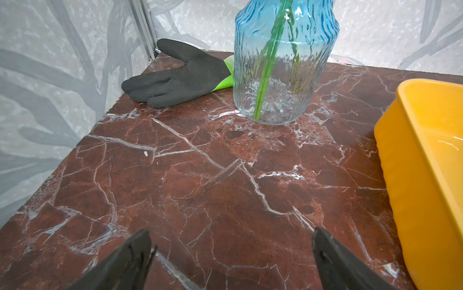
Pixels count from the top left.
What distance is the yellow box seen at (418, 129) from the camera at (inches)? -> about 6.1in
need to line the fingers up with the yellow box, which way, left or right? -> right
How much up-down offset separates the yellow box from the TCP's approach line in the tool frame (inches)? -> up: 1.2in
